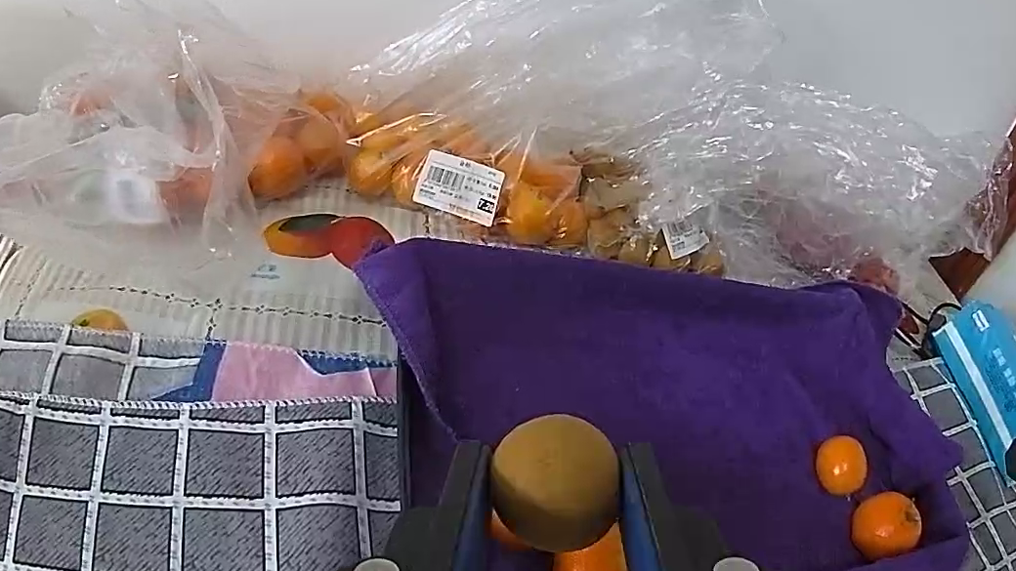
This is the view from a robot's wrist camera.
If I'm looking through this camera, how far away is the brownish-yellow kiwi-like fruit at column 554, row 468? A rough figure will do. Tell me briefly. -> The brownish-yellow kiwi-like fruit at column 554, row 468 sits about 11 centimetres away.
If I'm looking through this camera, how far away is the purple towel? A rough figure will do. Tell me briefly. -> The purple towel sits about 37 centimetres away.
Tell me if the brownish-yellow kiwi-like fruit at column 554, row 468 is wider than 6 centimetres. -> No.
